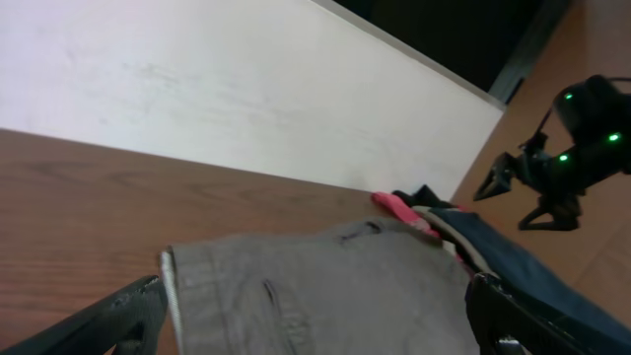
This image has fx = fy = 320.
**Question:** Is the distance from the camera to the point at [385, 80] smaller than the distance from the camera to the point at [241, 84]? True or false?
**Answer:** False.

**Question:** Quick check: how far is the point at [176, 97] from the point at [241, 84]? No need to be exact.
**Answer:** ~11 centimeters

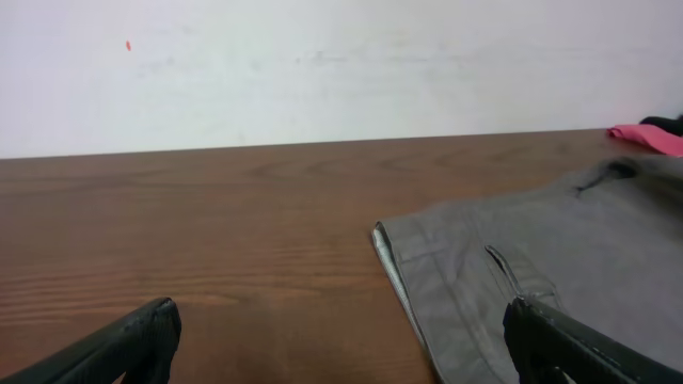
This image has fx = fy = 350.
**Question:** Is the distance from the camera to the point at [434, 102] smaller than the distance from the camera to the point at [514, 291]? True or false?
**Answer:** False.

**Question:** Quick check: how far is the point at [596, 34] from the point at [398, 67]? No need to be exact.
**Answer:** ~36 centimeters

